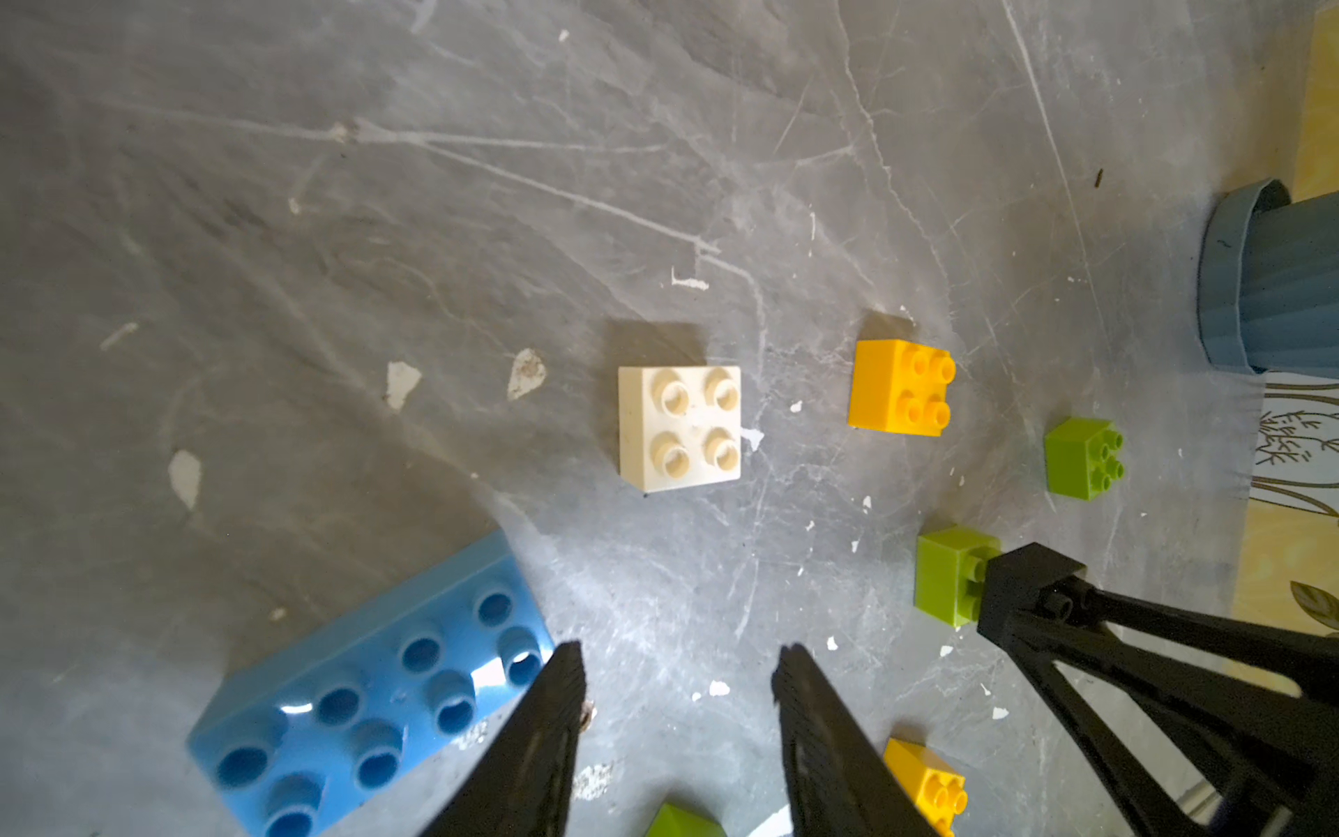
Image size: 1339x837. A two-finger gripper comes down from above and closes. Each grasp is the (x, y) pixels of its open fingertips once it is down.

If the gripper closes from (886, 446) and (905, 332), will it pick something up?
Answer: Yes

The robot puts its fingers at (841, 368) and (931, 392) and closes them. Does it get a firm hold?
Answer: Yes

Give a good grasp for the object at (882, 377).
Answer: [[884, 456], [900, 320]]

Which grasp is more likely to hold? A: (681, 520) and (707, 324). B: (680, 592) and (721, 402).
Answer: A

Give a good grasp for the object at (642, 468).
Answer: [[587, 428], [742, 417]]

